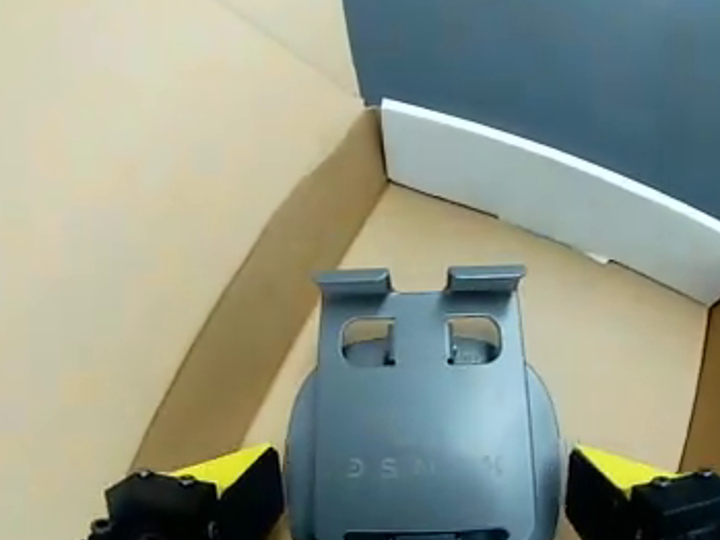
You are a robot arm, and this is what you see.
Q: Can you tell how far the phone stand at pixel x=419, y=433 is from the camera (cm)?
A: 10.1cm.
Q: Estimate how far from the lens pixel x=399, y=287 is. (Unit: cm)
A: 14.4cm.
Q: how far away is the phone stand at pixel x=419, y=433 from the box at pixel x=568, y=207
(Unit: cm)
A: 8.5cm.
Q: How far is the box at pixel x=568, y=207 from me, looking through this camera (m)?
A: 0.128m.
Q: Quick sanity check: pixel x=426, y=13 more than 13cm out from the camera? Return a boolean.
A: True
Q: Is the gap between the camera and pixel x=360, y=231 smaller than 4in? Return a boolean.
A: False
